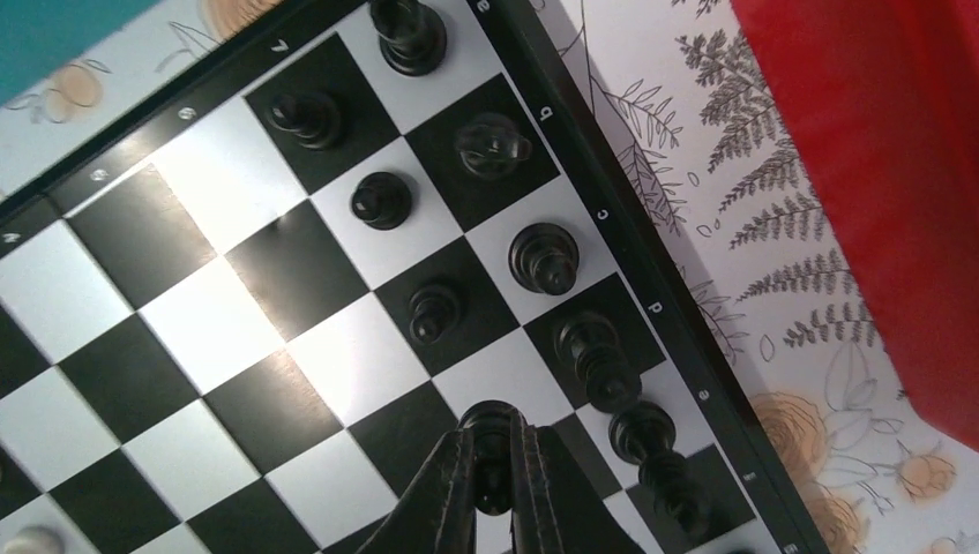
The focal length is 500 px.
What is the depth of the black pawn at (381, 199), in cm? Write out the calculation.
Real span ≈ 1.6 cm
Endpoints: (358, 183), (406, 217)
Span in pixels = √((406 - 358)² + (217 - 183)²) = 59 px
Distance = focal length · real span / span in pixels = 500 · 1.6 / 59 = 13.6 cm
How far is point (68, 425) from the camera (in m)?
0.154
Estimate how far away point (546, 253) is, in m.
0.120
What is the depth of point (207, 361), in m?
0.149
